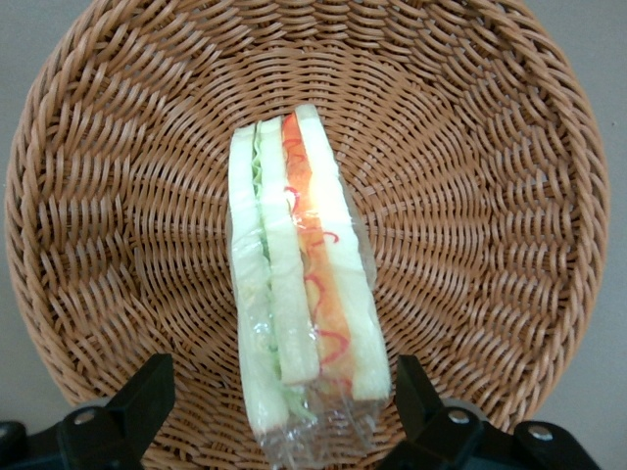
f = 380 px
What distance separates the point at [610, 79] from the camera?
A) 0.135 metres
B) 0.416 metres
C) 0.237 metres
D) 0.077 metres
C) 0.237 metres
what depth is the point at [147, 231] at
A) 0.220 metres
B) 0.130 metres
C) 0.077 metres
A) 0.220 metres
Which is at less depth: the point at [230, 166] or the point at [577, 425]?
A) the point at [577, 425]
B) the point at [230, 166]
B) the point at [230, 166]
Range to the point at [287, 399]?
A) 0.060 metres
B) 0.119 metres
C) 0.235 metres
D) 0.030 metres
B) 0.119 metres
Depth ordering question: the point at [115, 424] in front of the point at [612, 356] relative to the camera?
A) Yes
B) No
A) Yes
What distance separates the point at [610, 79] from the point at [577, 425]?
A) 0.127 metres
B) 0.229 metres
B) 0.229 metres
